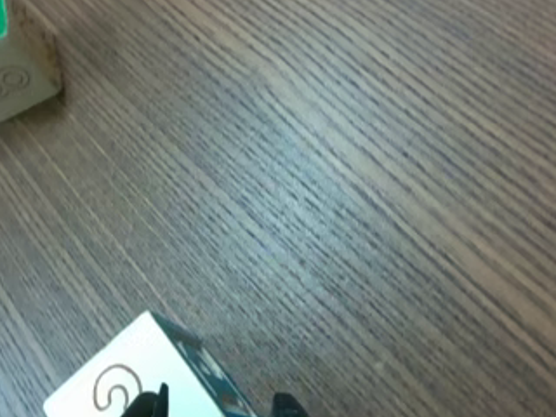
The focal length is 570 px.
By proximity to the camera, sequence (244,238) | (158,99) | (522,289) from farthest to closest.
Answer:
(158,99)
(244,238)
(522,289)

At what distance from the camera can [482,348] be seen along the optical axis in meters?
0.12

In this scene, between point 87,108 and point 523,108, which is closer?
point 523,108

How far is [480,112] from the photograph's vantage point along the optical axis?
0.15 metres

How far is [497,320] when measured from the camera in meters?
0.13

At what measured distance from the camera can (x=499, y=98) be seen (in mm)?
147

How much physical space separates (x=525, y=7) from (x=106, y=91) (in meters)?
0.13

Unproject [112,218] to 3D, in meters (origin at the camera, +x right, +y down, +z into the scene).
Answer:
(-0.049, 0.003, 0.163)

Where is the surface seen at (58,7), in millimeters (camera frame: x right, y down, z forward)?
(-84, -77, 208)

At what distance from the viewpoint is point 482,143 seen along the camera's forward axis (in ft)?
0.47

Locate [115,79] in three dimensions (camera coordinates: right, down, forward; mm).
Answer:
(-55, -43, 185)

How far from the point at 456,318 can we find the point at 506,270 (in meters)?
0.02

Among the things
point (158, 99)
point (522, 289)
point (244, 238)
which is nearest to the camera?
point (522, 289)

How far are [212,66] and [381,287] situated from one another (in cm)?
8.7

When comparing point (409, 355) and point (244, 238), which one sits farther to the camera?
point (244, 238)

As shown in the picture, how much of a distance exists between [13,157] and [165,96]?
5.8 cm

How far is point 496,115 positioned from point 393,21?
0.04 meters

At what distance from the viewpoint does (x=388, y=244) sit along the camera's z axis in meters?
0.14

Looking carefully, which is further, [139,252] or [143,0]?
[143,0]

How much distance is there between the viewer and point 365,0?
17.0 cm

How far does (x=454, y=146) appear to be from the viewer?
145 millimetres

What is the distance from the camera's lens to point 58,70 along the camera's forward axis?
0.629 feet

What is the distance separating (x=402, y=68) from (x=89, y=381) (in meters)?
0.11
